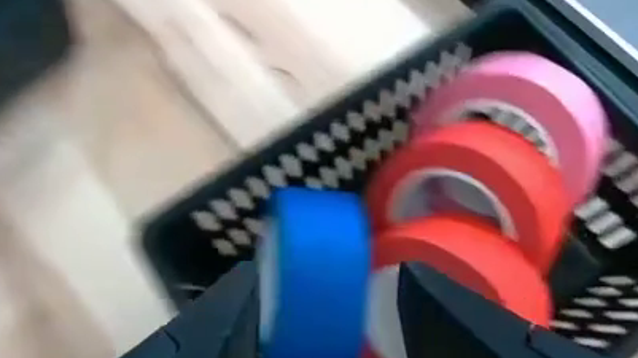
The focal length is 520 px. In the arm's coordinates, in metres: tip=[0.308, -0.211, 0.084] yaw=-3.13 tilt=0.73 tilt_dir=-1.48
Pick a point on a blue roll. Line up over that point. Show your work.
Blue roll: at (315, 287)
Going straight down, the gripper lands at: (339, 315)
Error right in the picture ≈ -0.006 m
Error up in the picture ≈ 0.007 m
Picture right, in the arm's axes = (cos(yaw), sin(yaw)) = (cos(-3.13), sin(-3.13)) = (-1.000, -0.012)
Picture up, in the arm's axes = (-sin(yaw), cos(yaw)) = (0.012, -1.000)
Move = error right × picture right + error up × picture up = -0.006 × (-1.000, -0.012) + 0.007 × (0.012, -1.000) = (0.006, -0.007) m
Target = tip + move = (0.308, -0.211) + (0.006, -0.007) = (0.314, -0.218) m
Distance to move = √(0.006² + (-0.007)²) = 0.009 m
Lined up before the move (within 0.02 m)? 0.009 < 0.02, so yes
